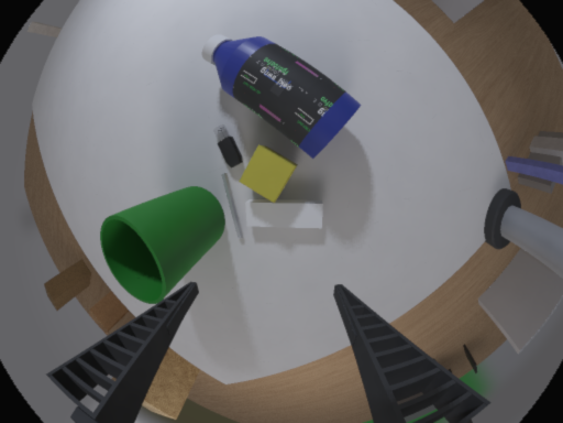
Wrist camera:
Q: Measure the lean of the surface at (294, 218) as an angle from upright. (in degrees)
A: 90 deg
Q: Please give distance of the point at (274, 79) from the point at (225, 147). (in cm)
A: 8.7 centimetres
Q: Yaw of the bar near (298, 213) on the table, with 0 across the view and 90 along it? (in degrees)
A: 1 deg
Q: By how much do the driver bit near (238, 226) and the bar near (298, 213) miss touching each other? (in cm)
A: 1.2 centimetres
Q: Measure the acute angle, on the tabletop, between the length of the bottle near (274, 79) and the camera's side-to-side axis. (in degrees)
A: 39 deg
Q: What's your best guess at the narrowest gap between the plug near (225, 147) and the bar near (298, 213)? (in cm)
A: 3.7 centimetres
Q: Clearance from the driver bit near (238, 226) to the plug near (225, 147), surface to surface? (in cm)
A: 0.9 centimetres
